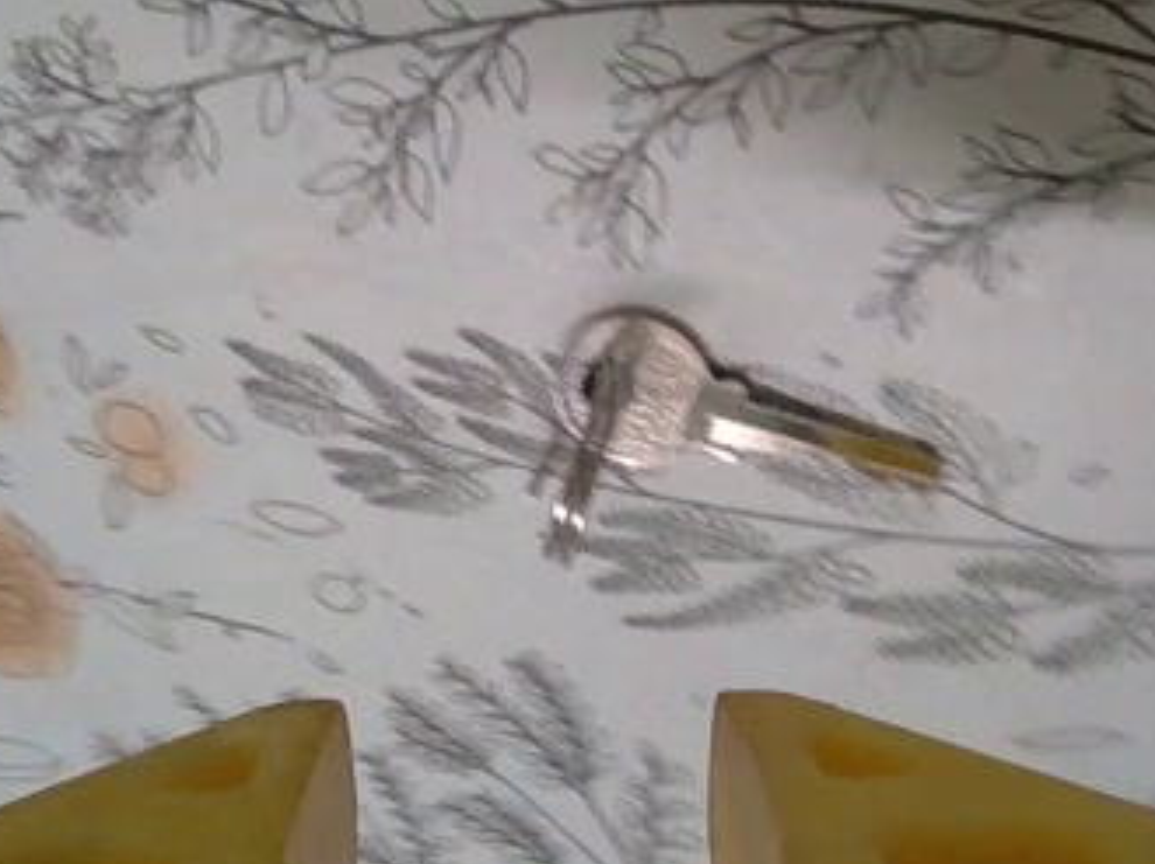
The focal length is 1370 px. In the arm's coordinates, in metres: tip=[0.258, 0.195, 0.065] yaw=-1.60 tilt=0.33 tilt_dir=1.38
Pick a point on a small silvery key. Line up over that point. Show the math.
Small silvery key: pixel (701, 414)
Where the gripper would land: (695, 392)
Gap right in the picture ≈ 0.000 m
Gap up in the picture ≈ -0.002 m
Picture right, in the arm's axes = (cos(yaw), sin(yaw)) = (cos(-1.60), sin(-1.60)) = (-0.029, -1.000)
Picture up, in the arm's axes = (-sin(yaw), cos(yaw)) = (1.000, -0.029)
Move = gap right × picture right + gap up × picture up = 0.000 × (-0.029, -1.000) + (-0.002) × (1.000, -0.029) = (-0.002, 0.000) m
Target = tip + move = (0.258, 0.195) + (-0.002, 0.000) = (0.256, 0.195) m
Distance to move = √((-0.002)² + 0.000²) = 0.002 m
Lined up before the move (within 0.02 m)? 0.002 < 0.02, so yes
